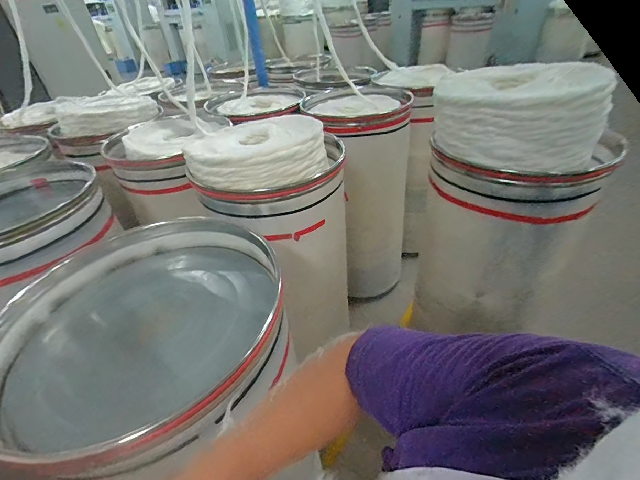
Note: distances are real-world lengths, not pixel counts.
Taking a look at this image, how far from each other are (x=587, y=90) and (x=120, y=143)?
5.078ft

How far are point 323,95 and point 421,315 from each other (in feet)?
3.937

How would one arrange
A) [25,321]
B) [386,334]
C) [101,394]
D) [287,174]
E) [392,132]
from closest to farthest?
[386,334] < [101,394] < [25,321] < [287,174] < [392,132]

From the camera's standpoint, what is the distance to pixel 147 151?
127.2 cm

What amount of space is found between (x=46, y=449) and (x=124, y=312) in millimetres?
261

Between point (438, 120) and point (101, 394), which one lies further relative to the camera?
point (438, 120)

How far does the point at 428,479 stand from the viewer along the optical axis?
0.728ft

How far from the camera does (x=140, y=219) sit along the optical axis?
1.367m

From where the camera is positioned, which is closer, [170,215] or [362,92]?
[170,215]

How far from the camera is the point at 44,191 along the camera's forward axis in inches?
47.29

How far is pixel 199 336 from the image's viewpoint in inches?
23.91

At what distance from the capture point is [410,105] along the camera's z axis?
164.7 cm

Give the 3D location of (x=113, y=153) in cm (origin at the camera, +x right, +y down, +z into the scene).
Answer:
(-79.2, -33.3, 125.9)

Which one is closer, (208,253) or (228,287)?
(228,287)

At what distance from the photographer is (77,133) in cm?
150.8

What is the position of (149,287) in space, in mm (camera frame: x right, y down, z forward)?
(-378, 105, 725)

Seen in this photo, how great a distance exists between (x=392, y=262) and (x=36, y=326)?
1.851 m

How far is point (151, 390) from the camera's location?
1.735 ft

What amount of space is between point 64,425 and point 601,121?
1.470 metres

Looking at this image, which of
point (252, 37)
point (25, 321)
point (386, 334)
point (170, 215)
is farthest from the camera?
point (252, 37)

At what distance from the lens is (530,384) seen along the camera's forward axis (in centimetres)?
20.8

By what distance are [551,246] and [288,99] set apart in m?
1.418

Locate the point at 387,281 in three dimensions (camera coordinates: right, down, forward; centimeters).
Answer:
(45.1, 27.6, 219.7)
